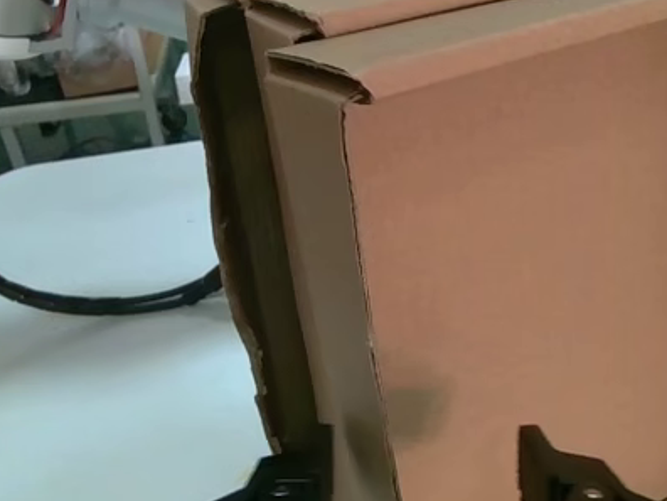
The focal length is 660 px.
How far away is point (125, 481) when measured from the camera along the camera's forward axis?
347 mm

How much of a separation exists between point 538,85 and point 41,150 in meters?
2.447

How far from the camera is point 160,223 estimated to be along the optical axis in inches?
22.03

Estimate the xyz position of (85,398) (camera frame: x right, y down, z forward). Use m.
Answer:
(-0.143, 0.085, 0.397)

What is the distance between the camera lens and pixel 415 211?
0.187m

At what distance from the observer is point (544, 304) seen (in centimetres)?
22.4

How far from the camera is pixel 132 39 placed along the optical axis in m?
1.691

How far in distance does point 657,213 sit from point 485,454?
0.356 ft

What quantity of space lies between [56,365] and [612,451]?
0.323 metres

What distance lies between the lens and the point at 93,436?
37.3cm

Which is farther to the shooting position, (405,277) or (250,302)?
(250,302)

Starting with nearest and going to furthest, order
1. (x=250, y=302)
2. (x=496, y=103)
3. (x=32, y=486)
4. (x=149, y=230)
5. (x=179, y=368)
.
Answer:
1. (x=496, y=103)
2. (x=250, y=302)
3. (x=32, y=486)
4. (x=179, y=368)
5. (x=149, y=230)

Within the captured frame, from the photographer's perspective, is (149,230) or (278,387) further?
(149,230)

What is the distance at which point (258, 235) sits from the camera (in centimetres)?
22.2

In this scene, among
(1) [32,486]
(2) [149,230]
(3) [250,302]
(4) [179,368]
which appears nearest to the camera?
(3) [250,302]

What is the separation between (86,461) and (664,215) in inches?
11.99

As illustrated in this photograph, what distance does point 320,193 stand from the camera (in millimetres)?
153

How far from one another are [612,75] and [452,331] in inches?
3.89

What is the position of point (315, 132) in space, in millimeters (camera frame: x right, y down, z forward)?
(-4, -26, 142)

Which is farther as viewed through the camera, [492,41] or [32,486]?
[32,486]

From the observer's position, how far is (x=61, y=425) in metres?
0.380

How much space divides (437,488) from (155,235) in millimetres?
377

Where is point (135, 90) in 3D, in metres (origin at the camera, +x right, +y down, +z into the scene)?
(-0.534, -0.434, 1.793)
